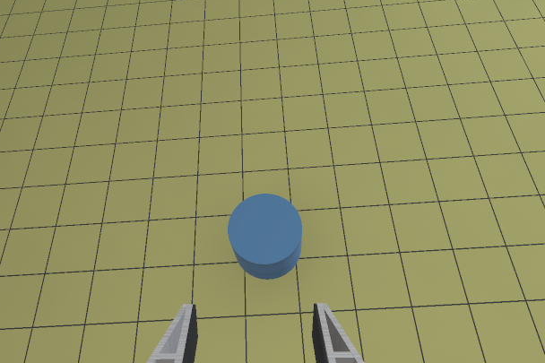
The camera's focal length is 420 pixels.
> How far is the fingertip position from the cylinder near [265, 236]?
roughly 5.7cm
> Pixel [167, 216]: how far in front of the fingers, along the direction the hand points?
roughly 9.6cm
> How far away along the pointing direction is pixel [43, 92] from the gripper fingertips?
roughly 18.3cm
